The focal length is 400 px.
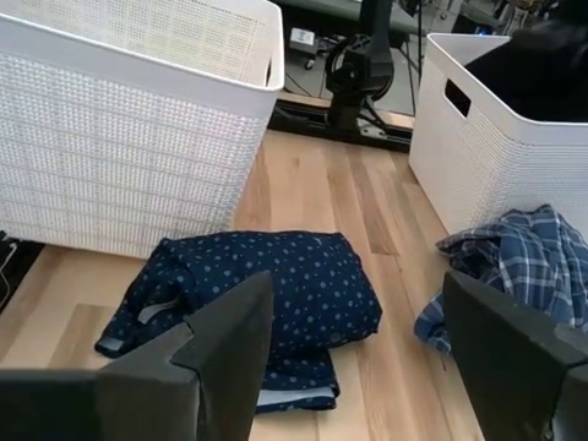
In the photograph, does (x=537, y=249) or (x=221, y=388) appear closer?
(x=221, y=388)

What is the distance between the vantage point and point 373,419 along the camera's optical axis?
1.115 ft

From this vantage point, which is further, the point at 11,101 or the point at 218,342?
the point at 11,101

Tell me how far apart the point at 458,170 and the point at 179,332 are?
20.31 inches

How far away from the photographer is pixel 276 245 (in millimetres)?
345

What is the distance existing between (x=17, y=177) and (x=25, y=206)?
0.03m

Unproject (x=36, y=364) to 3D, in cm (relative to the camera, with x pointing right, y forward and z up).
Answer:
(-20.4, 32.4, -11.4)

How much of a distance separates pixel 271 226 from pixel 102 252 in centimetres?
19.6

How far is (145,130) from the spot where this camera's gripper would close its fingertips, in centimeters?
25.0

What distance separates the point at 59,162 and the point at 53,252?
13.0cm

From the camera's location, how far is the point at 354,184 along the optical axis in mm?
635

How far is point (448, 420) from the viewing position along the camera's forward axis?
1.149ft

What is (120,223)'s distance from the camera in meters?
0.37

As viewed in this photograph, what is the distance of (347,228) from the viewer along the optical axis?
0.54 meters

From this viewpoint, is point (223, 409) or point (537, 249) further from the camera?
point (537, 249)

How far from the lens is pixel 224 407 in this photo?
70 mm

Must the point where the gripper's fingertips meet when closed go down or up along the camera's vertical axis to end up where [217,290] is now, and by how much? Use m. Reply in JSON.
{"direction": "down", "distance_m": 0.034}

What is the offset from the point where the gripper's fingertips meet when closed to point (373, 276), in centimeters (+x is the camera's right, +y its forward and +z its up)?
(8.0, 37.2, -4.9)

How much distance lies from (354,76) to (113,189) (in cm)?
45.8

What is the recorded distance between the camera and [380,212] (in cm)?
58.8

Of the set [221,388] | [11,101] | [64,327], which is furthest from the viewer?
[64,327]

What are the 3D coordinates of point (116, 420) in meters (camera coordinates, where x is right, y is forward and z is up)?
(-0.018, 0.040, -0.020)

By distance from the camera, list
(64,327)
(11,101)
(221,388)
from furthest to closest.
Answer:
(64,327) → (11,101) → (221,388)

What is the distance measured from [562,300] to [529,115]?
0.23m

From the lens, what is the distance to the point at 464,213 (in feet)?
1.68

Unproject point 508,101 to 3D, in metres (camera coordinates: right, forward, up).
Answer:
(0.260, 0.461, 0.145)

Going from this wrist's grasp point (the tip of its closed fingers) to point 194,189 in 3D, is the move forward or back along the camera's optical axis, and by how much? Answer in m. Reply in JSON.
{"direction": "forward", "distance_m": 0.234}
